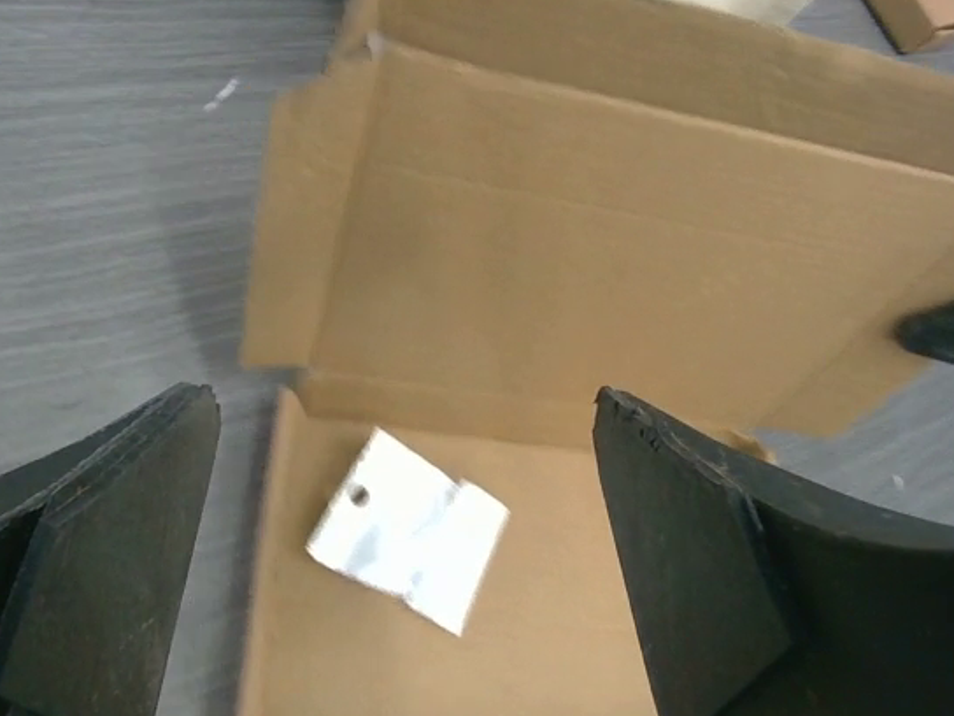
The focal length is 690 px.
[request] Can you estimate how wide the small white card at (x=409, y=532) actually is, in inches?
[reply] 2.6 in wide.
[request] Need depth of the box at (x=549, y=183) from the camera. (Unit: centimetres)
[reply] I'd say 18.3 cm.
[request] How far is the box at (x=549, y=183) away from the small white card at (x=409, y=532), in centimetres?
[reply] 14.6 cm or so.
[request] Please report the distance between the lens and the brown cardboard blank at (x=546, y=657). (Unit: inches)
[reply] Somewhere near 11.0 in.
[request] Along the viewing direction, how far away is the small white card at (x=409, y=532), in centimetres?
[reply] Roughly 26.1 cm from the viewpoint.
